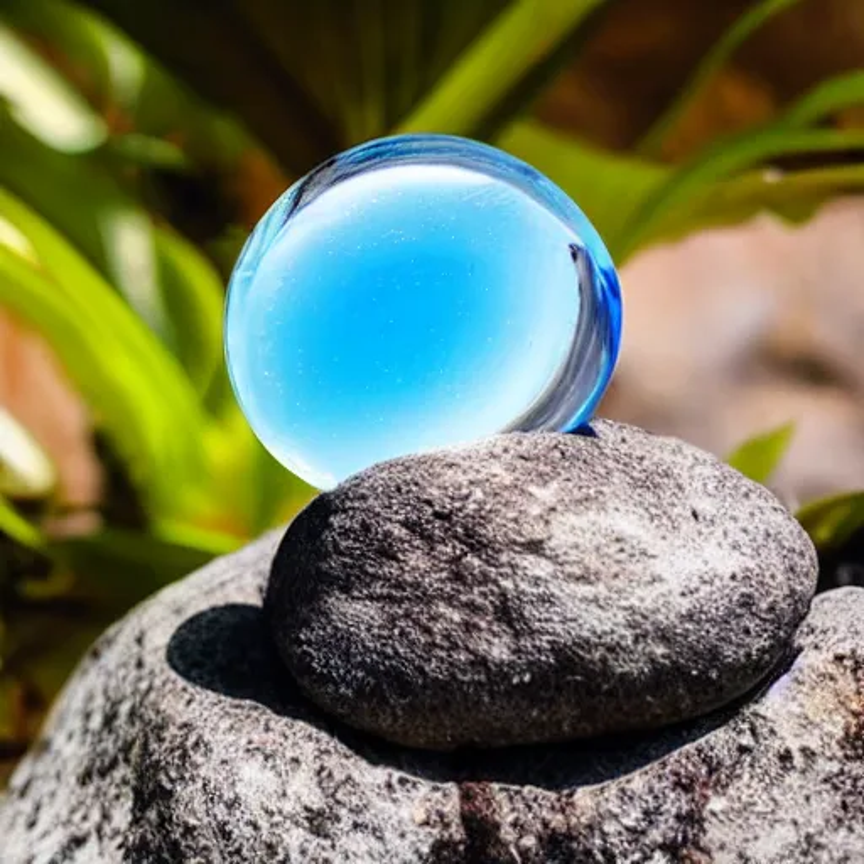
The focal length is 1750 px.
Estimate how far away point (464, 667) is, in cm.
33.8
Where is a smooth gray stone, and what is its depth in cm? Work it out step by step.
Location: (540, 589)
Opposite edges: (272, 615), (814, 564)
Apparent span = sqrt((814 - 272)**2 + (615 - 564)**2) = 544 px
Real span ~ 10.7 cm
Distance = focal length * real span / apparent span = 1750 * 10.7 / 544 = 34.4 cm
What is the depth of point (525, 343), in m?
0.359
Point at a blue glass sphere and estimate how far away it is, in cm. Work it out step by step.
Location: (419, 307)
Opposite edges: (226, 351), (611, 264)
Apparent span = sqrt((611 - 226)**2 + (351 - 264)**2) = 395 px
Real span ~ 8.0 cm
Distance = focal length * real span / apparent span = 1750 * 8.0 / 395 = 35.4 cm
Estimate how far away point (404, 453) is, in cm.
36.9
